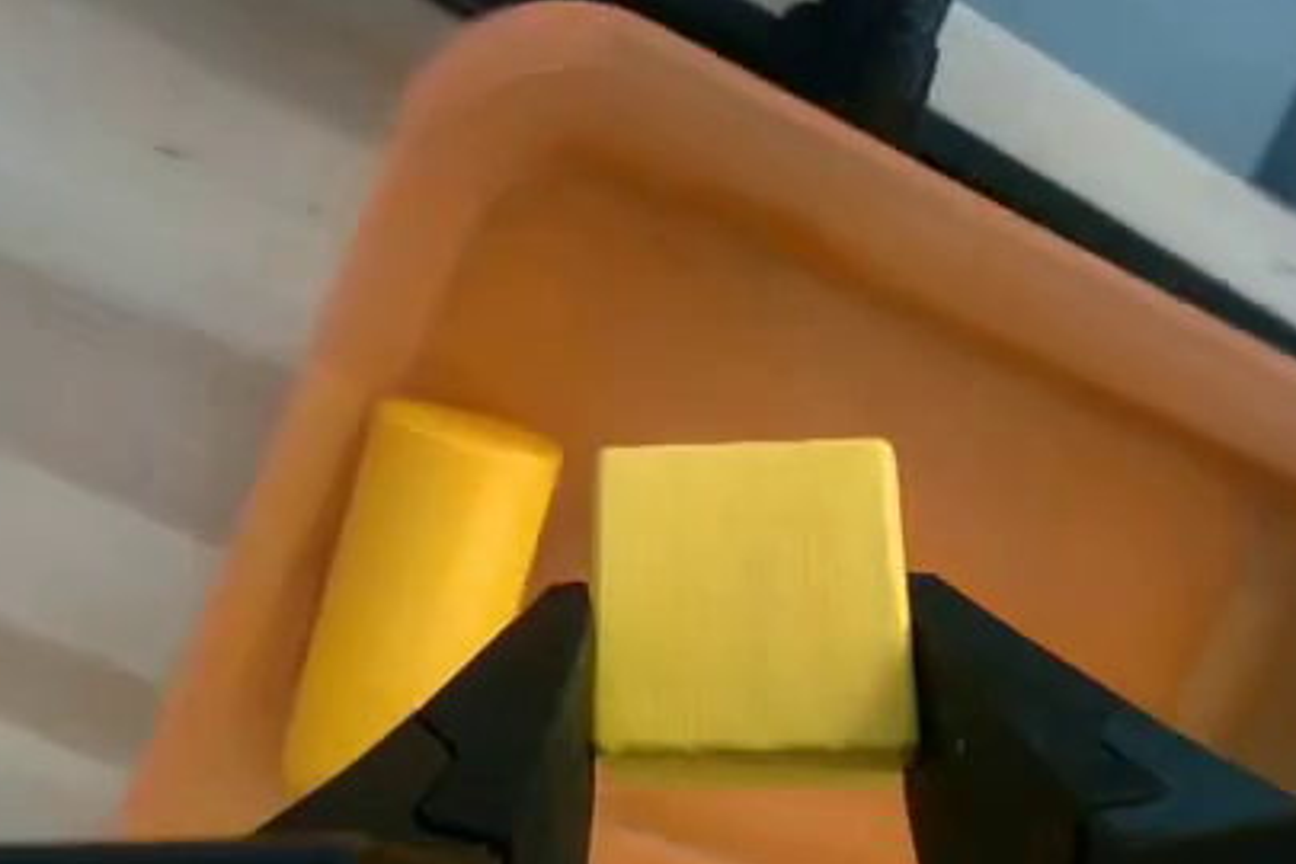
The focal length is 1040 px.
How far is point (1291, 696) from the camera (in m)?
0.207
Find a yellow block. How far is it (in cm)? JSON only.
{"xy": [753, 638], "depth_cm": 9.4}
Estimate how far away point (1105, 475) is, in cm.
20.4
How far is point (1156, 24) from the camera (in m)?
0.190
